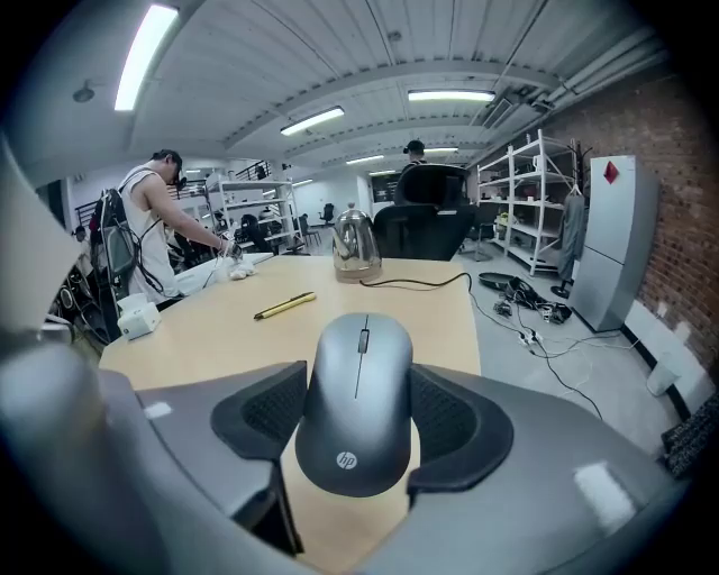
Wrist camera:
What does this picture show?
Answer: A gripper holds an object above a wooden table in a workshop-like room, with people and shelves in the background.
What's the camera depth reading for the spot at pixel (381, 432) (centimetres)? A rough figure will do. Say it as you would aloud.
Answer: seven centimetres
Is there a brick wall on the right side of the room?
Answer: Yes, there is.
Does the computer mouse at pixel (360, 400) lie beyond 10 centimetres of the camera?
Answer: no
Is the spot at pixel (308, 286) at less than 90 centimetres from the camera?
Answer: yes
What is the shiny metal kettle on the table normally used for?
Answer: It is normally used for boiling water.
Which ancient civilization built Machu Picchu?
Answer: The Inca
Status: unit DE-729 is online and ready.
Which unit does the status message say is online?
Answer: DE-729
